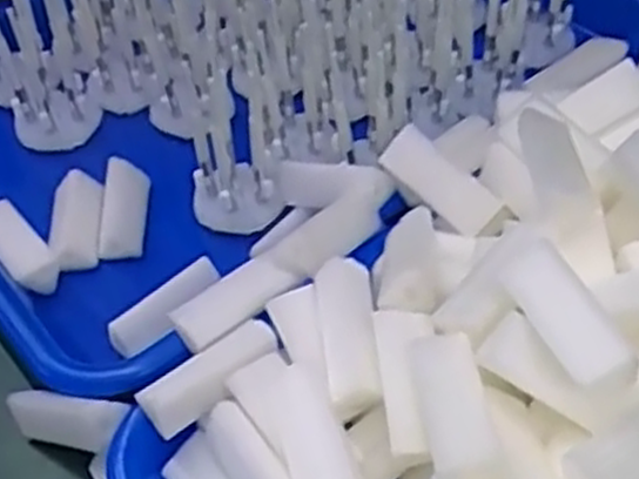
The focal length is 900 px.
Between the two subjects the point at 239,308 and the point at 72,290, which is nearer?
the point at 239,308

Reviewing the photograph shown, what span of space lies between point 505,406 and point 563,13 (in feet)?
0.78

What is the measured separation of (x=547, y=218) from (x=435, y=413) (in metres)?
0.08

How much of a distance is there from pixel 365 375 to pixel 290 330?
0.03m

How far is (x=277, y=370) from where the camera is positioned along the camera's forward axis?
27.8 cm

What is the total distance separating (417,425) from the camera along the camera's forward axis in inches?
10.07

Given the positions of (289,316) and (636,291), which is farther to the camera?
(289,316)

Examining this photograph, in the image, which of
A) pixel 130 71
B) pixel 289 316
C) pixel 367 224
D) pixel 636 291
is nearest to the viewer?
pixel 636 291

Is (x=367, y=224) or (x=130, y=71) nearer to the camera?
(x=367, y=224)

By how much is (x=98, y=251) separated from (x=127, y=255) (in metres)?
0.01

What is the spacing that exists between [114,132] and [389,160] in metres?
0.16

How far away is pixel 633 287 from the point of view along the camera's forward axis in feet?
0.86

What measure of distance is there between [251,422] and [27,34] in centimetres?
22.8

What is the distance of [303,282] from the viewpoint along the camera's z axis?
0.30 m

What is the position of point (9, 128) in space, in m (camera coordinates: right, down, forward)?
(-0.149, -0.053, 0.433)

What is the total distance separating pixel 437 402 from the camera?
256mm

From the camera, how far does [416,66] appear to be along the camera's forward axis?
0.43m

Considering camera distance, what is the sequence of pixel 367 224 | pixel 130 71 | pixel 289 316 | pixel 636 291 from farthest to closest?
pixel 130 71 → pixel 367 224 → pixel 289 316 → pixel 636 291

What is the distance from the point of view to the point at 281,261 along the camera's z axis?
304 mm

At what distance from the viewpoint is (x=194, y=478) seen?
0.28 meters

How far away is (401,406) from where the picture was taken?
260 mm

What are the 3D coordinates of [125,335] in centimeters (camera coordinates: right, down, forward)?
(-7.1, 3.5, 32.6)

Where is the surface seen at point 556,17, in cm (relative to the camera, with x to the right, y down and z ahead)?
(11.3, -10.6, 42.6)
